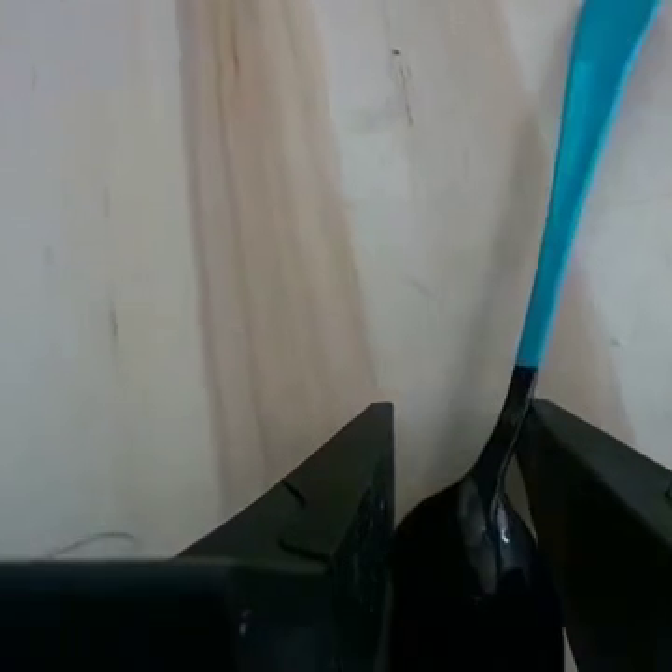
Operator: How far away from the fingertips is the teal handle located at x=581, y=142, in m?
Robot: 0.060 meters
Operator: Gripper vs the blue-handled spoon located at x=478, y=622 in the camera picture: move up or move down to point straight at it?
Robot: down
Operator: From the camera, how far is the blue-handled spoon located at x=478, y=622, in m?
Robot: 0.094 meters
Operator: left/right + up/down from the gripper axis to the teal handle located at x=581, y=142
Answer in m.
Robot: 0.022 meters to the right and 0.050 meters up
